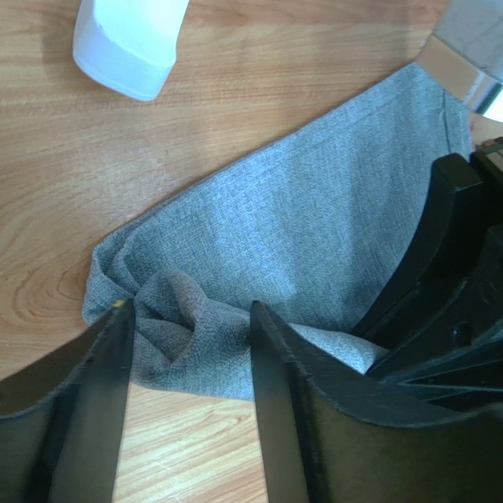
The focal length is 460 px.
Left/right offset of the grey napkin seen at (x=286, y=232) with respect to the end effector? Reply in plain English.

Just about 42 millimetres right.

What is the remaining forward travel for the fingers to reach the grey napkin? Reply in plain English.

Looks like 59 millimetres.

